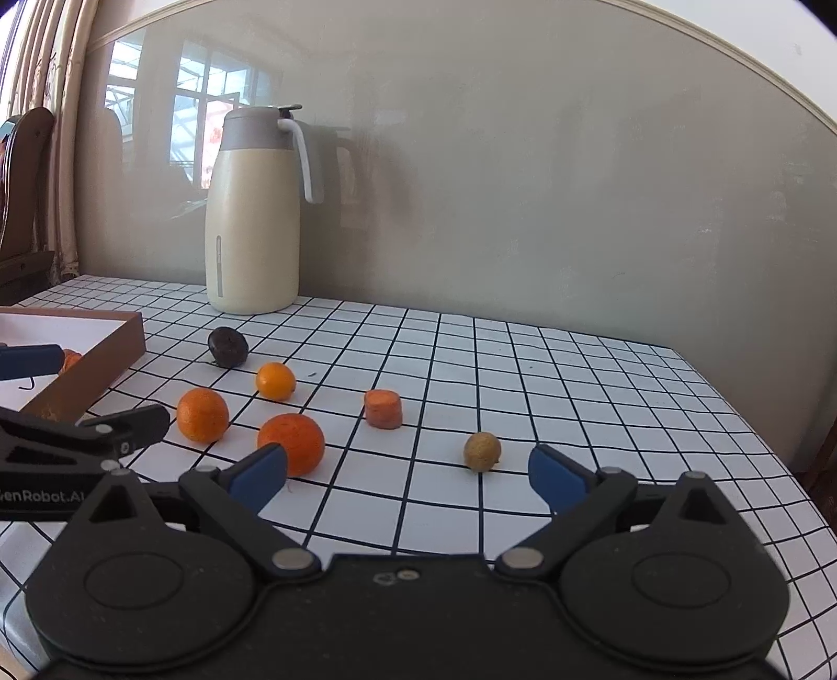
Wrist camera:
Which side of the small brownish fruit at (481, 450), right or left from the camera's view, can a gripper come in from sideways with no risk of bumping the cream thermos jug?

Right

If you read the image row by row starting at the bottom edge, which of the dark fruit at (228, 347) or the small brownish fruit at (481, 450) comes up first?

The small brownish fruit

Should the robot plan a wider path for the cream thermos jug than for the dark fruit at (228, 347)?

Yes

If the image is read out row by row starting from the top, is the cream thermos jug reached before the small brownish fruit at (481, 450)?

Yes

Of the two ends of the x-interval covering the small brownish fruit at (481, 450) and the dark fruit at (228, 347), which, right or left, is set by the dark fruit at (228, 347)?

Left

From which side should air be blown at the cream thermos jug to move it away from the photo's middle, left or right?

Right

